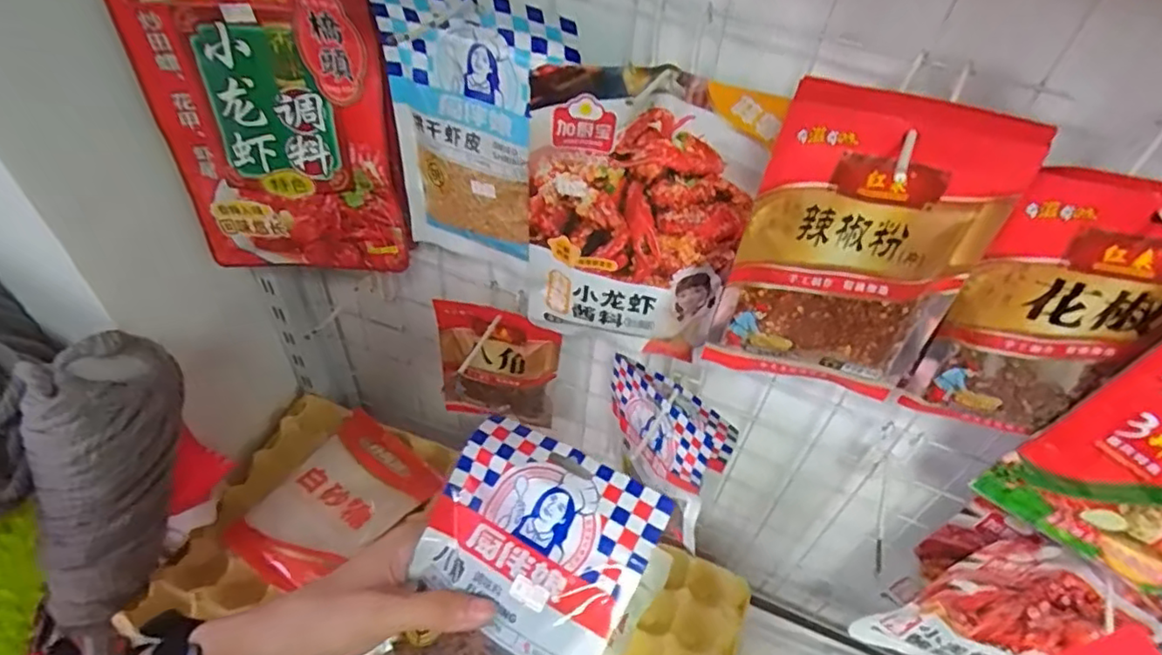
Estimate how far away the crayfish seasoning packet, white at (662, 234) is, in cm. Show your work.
Endpoints: (650, 92), (650, 338)
Real span ≈ 18.3 cm
Span in pixels = 338 - 92 = 246 px
Focal length ≈ 620 px
Depth = focal length * real span / span in pixels = 620 * 18.3 / 246 = 46.1 cm
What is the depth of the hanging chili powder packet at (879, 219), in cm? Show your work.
Endpoints: (931, 98), (830, 382)
Real span ≈ 17.9 cm
Span in pixels = sqrt((931 - 830)^2 + (382 - 98)^2) = 301 px
Depth = focal length * real span / span in pixels = 620 * 17.9 / 301 = 36.9 cm
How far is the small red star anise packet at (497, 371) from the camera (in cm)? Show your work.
Endpoints: (438, 346), (561, 346)
Real span ≈ 12.8 cm
Span in pixels = 561 - 438 = 123 px
Depth = focal length * real span / span in pixels = 620 * 12.8 / 123 = 64.5 cm
